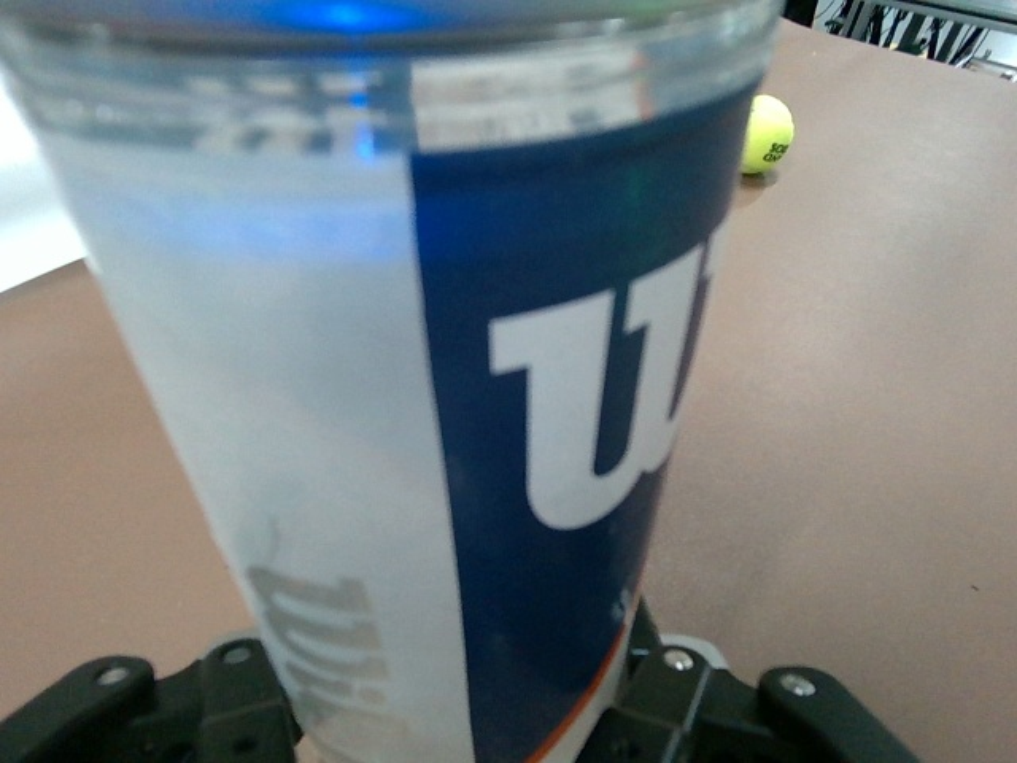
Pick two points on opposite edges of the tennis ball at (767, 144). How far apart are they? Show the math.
Real size ≈ 6.7 cm
Opposite edges: (762, 172), (776, 98)
Size in the image = √((776 - 762)² + (172 - 98)²) = 75 px
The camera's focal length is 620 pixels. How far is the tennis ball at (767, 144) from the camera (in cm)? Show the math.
Depth = focal length × real size / size in the image = 620 × 6.7 / 75 = 55.4 cm
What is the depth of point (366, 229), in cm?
6.0
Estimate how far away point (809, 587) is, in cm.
28.7
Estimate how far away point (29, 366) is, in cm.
35.1
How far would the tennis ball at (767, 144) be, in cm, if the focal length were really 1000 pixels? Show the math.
Depth = focal length × real size / size in the image = 1000 × 6.7 / 75 = 89.3 cm
